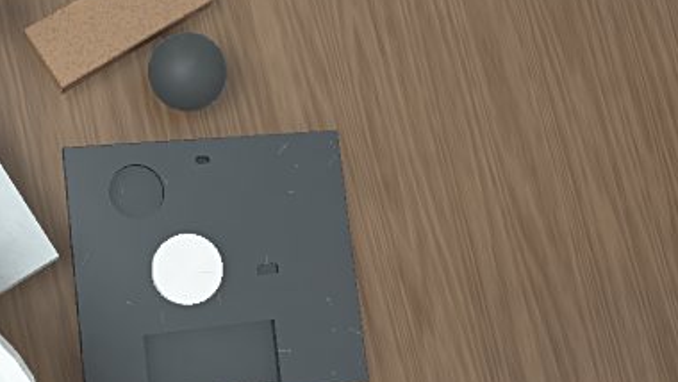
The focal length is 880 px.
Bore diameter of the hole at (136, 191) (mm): 28 mm
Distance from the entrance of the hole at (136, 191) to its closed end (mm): 5 mm
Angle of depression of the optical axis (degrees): 68 deg
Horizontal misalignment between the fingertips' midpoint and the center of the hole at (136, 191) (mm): 109 mm
